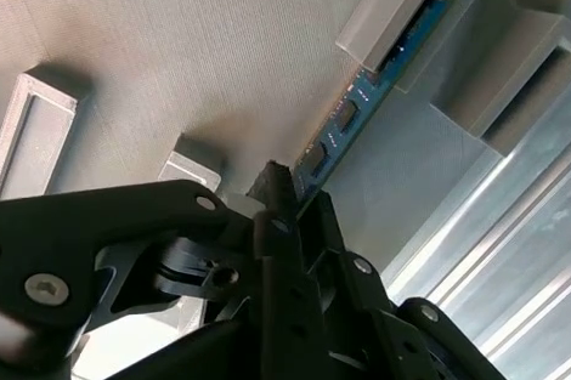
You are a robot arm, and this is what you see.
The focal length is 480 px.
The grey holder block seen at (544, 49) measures 0.02 m across.
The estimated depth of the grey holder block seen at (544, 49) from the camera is 0.12 m.
